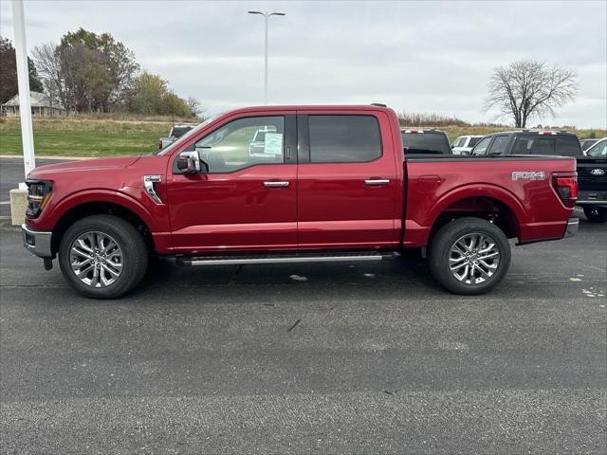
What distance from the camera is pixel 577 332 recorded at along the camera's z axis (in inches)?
174

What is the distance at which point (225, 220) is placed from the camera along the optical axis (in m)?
5.15

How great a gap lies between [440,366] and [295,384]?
3.60 feet

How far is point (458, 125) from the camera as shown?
55.4 m

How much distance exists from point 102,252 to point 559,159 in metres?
4.82

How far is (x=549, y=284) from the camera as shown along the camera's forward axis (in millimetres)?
5867

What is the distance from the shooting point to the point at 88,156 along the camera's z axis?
1210 inches

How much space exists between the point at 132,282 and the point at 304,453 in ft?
10.2

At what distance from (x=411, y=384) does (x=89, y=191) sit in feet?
11.5

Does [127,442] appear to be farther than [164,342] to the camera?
No

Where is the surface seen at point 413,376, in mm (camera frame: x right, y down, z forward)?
(777, 1050, 3607)

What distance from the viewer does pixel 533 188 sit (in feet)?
17.6

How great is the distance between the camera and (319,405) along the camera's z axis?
3.22 metres

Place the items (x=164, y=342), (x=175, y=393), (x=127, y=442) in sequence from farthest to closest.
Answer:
(x=164, y=342) → (x=175, y=393) → (x=127, y=442)

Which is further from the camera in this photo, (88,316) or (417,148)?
(417,148)

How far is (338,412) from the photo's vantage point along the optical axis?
3.13m

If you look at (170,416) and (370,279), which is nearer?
(170,416)

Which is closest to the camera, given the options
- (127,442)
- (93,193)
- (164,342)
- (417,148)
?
(127,442)

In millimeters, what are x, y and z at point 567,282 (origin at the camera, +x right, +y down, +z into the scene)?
(3059, 643, 5941)

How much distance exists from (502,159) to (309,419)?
3.61 meters

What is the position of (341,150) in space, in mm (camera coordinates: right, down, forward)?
(396, -796, 5285)

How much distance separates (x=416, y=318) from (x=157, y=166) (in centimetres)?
290

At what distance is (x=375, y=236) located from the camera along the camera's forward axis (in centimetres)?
535
